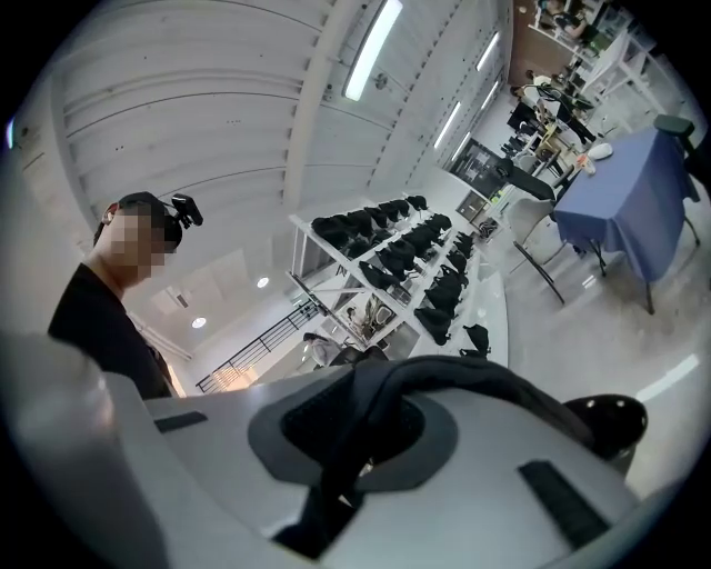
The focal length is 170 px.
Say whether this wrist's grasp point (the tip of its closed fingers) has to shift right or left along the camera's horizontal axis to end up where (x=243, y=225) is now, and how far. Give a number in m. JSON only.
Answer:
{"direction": "left", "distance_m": 1.292}

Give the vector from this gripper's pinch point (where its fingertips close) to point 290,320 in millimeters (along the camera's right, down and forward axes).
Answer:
(-2909, 1516, 6772)

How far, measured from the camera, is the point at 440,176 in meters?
4.976

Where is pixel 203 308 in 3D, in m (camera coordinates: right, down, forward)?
(-5.266, 0.817, 4.496)

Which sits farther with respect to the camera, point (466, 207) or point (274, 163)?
point (466, 207)

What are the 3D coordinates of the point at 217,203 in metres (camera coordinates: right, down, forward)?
(-1.389, -0.799, 1.267)

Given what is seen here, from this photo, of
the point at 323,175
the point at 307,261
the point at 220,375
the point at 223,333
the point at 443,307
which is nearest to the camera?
the point at 443,307

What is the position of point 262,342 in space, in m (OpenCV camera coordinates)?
(-3.767, 2.317, 5.916)

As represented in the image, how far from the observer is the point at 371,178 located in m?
3.090

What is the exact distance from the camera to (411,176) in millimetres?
4353

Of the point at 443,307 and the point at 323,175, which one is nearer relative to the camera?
the point at 443,307

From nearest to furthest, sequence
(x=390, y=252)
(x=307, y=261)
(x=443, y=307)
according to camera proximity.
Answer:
(x=443, y=307)
(x=390, y=252)
(x=307, y=261)

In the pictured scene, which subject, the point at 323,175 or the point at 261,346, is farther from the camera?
the point at 261,346

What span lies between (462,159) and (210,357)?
40.484 feet

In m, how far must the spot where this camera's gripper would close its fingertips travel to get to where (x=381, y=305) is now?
1.057

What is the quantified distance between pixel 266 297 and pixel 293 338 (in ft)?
7.537

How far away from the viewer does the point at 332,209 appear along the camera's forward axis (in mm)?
2574

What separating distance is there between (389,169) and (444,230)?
231.3 cm

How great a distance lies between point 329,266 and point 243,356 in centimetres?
613.6

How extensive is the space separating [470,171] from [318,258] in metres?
7.204

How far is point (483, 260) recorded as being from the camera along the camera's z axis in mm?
2173

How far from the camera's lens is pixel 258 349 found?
5697 mm

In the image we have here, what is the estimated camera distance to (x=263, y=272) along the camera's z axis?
6.097 meters

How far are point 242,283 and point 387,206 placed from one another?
6112 mm

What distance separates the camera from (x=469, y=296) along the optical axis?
4.099ft

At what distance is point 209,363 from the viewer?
181.73 inches

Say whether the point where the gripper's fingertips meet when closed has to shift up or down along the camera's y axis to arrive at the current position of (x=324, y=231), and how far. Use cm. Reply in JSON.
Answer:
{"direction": "up", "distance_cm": 38.2}
